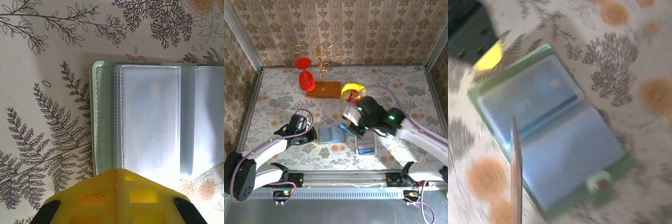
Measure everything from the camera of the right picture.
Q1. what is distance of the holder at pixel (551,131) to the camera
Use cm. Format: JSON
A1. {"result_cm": 30.1}

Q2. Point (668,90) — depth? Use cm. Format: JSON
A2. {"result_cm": 33.3}

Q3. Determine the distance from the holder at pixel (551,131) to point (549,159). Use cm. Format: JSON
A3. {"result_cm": 2.9}

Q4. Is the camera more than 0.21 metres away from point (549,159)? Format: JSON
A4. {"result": true}

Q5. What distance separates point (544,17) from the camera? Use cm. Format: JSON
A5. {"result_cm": 35.6}

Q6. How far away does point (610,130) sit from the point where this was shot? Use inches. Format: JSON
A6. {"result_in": 12.0}

